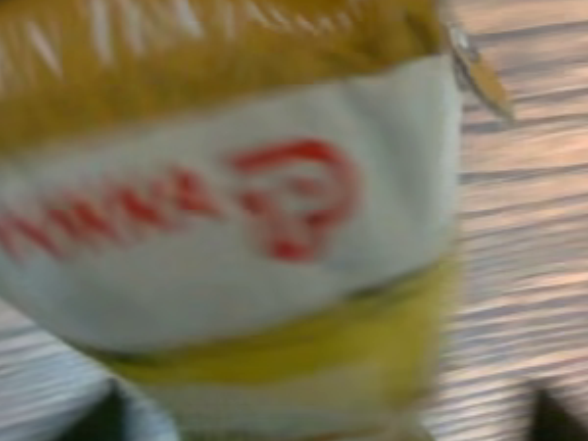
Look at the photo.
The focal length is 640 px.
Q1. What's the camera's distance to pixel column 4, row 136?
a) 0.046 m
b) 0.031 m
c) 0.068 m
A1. c

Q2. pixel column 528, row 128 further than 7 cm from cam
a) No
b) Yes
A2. b

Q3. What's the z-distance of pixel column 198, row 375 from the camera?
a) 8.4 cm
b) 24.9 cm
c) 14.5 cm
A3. a

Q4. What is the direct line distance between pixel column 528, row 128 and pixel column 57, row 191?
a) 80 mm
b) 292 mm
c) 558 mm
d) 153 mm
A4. a

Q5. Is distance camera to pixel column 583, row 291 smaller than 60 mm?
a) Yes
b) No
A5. b

